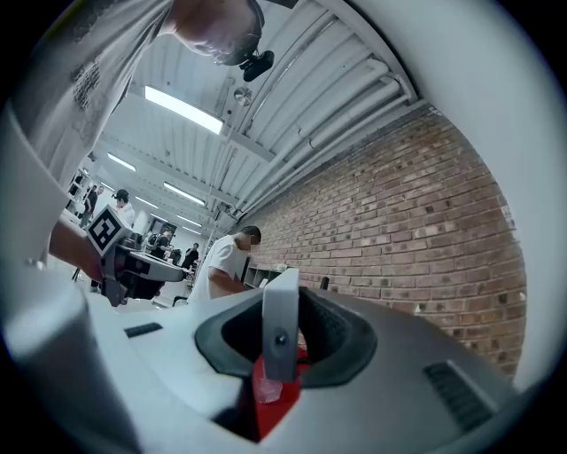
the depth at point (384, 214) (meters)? 0.72 m.
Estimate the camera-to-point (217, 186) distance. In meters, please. 3.22 m.
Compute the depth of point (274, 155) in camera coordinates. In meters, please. 2.00 m.
